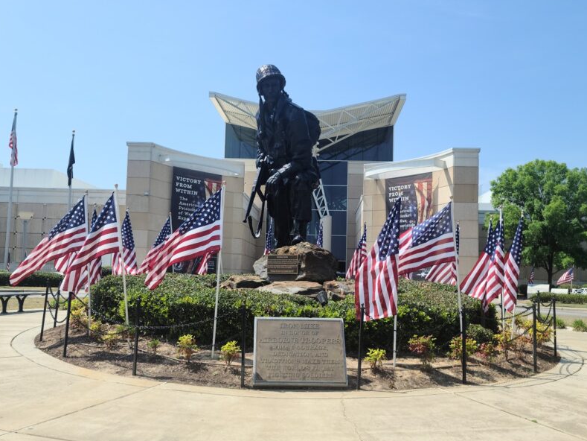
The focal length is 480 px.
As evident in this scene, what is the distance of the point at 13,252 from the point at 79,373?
155ft

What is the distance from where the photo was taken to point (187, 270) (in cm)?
2683

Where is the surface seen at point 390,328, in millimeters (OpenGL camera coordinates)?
(2014, -2221, -9821)

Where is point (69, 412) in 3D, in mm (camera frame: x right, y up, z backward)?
(-2928, -2507, -6239)

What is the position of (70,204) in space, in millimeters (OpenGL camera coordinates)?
(-19762, 1403, -42688)

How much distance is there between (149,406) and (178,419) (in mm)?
773

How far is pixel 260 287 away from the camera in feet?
45.8

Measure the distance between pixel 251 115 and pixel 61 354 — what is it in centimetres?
4473

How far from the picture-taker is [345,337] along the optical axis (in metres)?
9.75

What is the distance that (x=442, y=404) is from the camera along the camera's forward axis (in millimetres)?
7009

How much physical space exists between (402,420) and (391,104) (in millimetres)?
46920

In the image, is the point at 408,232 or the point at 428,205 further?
the point at 428,205

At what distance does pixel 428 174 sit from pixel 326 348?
23025mm

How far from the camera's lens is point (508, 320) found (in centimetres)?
1241

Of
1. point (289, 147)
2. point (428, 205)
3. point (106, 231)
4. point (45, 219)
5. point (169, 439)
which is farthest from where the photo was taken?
point (45, 219)

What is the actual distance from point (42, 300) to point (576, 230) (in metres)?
47.3

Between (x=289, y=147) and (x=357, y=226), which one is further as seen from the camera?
(x=357, y=226)

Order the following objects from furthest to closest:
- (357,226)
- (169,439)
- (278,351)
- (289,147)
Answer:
(357,226), (289,147), (278,351), (169,439)

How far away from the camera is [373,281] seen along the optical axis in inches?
358

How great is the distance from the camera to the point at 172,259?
382 inches

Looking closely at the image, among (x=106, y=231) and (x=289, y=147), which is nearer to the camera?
(x=106, y=231)

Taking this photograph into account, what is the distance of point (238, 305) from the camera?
10075 mm

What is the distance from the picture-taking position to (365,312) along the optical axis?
8.92m
